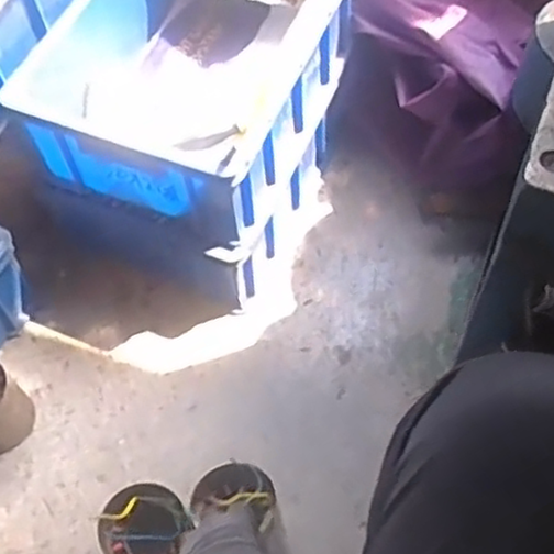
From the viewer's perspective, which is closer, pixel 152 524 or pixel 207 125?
pixel 152 524

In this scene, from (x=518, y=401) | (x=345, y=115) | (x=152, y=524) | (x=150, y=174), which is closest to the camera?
(x=518, y=401)

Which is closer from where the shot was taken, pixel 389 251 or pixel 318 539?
pixel 318 539

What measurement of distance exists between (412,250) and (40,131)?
20.34 inches

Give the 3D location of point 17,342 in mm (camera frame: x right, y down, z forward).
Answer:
(-347, 90, 1072)

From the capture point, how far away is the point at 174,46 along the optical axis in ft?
3.652

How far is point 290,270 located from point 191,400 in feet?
0.770

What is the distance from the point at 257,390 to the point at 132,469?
0.600 feet

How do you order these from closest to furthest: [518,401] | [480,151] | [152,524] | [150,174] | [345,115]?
[518,401], [152,524], [150,174], [480,151], [345,115]

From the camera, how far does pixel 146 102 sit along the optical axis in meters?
1.063

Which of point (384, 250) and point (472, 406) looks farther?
point (384, 250)

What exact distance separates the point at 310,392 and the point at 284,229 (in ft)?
0.836

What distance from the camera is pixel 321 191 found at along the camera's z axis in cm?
117.6

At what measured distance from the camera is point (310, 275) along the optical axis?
43.55 inches

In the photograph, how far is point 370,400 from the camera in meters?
0.980

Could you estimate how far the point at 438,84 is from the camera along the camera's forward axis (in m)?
1.020

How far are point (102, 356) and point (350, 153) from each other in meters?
0.466

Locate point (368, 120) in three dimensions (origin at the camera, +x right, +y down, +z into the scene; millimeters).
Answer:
(135, -226, 1142)

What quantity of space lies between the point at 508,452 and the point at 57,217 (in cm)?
74.1

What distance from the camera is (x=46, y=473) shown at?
0.960 m

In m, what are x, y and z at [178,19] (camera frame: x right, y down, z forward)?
(-0.135, -0.359, 1.132)

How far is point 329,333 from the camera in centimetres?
105.7

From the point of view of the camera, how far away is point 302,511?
35.76 inches
